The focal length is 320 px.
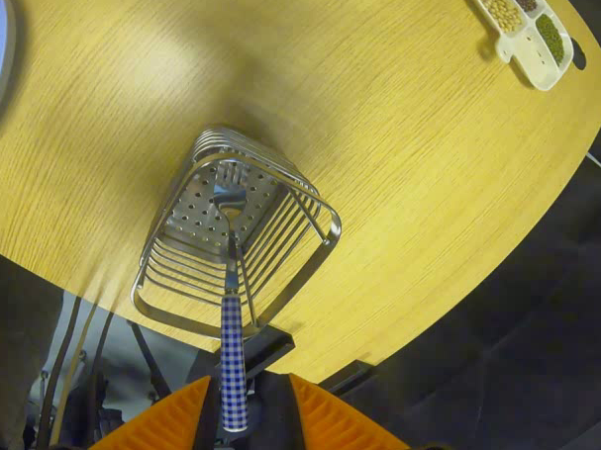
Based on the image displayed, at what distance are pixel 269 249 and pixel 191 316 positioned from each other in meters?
0.106

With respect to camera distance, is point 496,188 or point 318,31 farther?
point 496,188

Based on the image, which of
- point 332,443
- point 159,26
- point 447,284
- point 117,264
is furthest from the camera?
point 447,284

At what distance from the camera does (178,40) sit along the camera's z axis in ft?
0.551

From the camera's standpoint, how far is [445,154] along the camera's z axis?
10.20 inches

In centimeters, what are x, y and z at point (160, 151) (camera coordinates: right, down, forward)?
(-9.2, -5.9, 20.1)

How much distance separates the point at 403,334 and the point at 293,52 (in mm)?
358

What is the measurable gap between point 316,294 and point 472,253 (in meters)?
0.188

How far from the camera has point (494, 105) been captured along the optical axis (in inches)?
9.74

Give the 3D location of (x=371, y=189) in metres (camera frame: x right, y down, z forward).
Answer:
(0.058, -0.033, 0.257)

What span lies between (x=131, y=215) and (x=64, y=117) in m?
0.098

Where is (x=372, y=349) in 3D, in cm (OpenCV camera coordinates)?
(9.2, 17.0, 36.2)

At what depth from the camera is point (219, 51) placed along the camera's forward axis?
7.08 inches

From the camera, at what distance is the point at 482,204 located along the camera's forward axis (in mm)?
298

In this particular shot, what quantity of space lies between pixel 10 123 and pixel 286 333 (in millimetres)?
326

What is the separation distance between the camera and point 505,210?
313 millimetres

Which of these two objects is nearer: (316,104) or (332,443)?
(332,443)

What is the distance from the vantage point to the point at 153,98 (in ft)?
0.600

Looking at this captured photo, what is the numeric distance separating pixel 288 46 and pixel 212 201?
0.445 ft

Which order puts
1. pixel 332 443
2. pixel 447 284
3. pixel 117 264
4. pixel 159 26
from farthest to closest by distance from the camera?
1. pixel 447 284
2. pixel 117 264
3. pixel 159 26
4. pixel 332 443

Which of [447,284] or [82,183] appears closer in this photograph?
[82,183]

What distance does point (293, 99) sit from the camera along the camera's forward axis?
208 mm

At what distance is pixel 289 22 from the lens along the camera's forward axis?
0.591 feet
